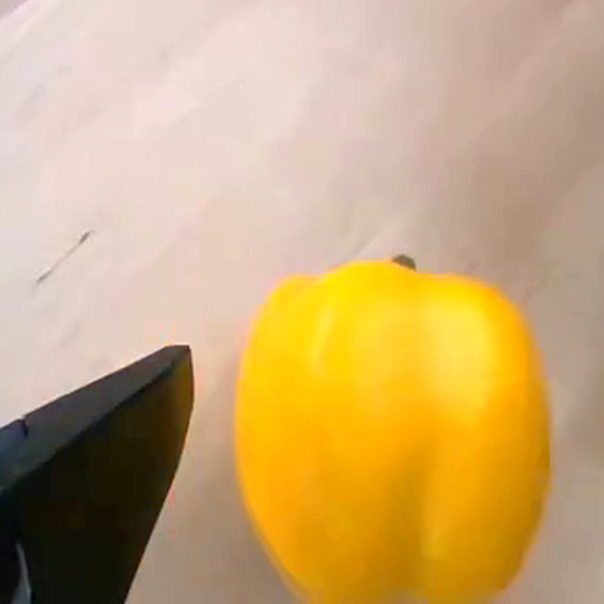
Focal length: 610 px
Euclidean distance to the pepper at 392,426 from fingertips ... 1 inch.
